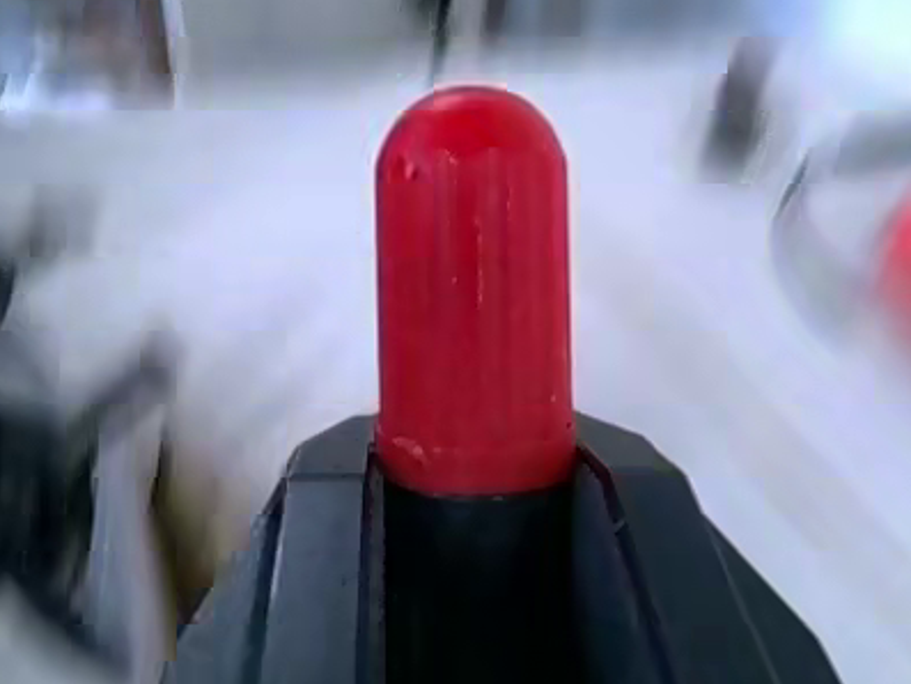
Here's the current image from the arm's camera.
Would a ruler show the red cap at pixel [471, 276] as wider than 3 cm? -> No
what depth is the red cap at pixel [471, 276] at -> 7.6 cm
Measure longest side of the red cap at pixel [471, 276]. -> 3.5 cm
